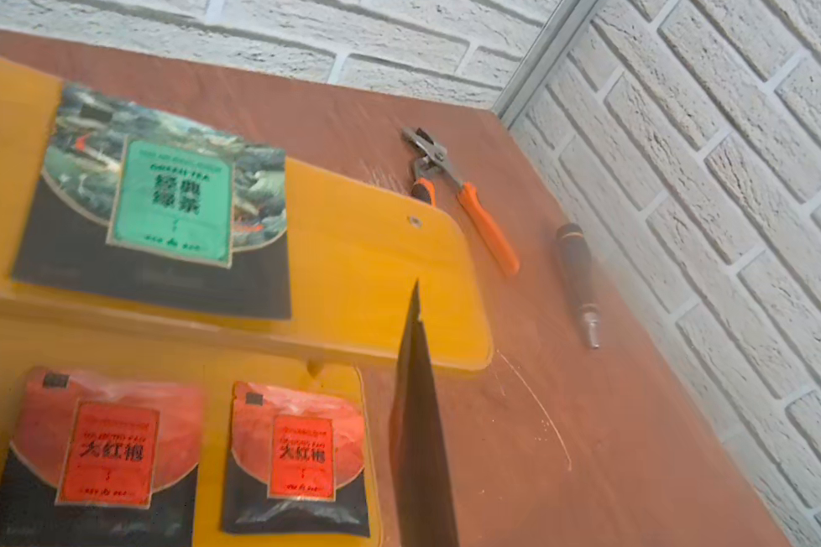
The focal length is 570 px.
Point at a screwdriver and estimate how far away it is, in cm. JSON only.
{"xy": [572, 238], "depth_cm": 62.7}
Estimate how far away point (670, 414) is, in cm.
61.2
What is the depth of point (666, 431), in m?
0.588
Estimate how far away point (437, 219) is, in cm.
30.1
